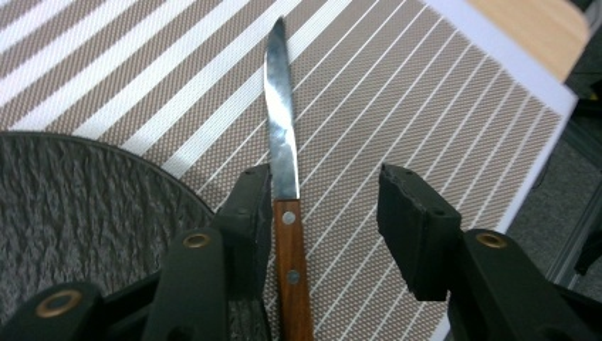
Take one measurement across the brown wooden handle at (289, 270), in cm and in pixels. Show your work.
Physical span: about 1.3 cm
Endpoints: (277, 271), (305, 269)
Span in the image = sqrt((305 - 277)^2 + (271 - 269)^2) = 28 px
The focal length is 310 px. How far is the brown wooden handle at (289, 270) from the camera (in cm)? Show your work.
Distance = focal length * physical span / span in the image = 310 * 1.3 / 28 = 14.4 cm
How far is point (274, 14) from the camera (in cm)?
18.5
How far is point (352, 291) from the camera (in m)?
0.16
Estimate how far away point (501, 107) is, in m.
0.19
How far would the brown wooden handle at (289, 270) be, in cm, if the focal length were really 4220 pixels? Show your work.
Distance = focal length * physical span / span in the image = 4220 * 1.3 / 28 = 195.9 cm
